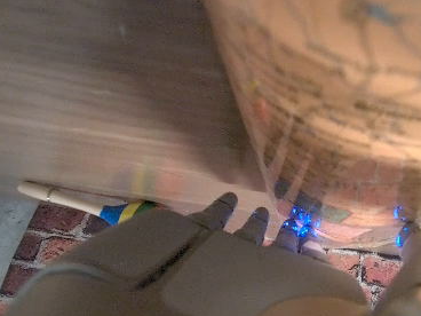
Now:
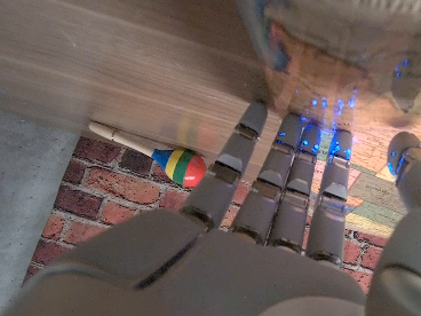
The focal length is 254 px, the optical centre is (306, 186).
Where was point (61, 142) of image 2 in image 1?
[17, 214]
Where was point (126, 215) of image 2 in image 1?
hidden
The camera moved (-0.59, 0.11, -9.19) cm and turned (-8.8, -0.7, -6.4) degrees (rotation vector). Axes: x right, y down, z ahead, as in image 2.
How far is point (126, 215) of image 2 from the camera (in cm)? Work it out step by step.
In image 1: hidden, so can't triangulate
Estimated depth: about 70.8 cm
